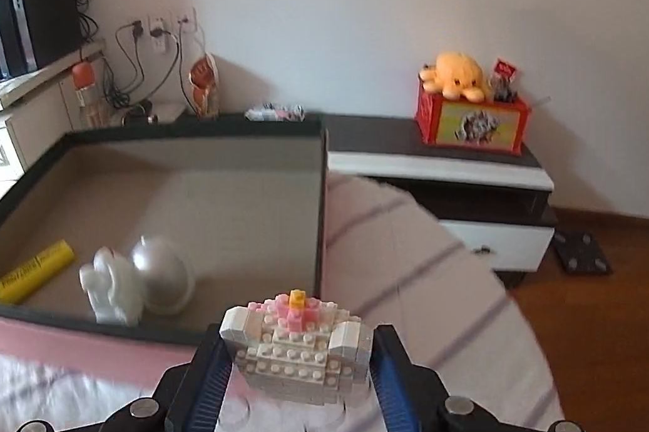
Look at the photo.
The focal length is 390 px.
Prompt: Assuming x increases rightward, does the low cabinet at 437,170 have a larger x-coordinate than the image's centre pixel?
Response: yes

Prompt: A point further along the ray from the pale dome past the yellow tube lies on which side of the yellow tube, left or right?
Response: left

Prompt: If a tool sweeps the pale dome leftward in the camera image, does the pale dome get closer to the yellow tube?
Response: yes

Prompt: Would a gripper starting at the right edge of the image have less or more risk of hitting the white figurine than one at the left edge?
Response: less

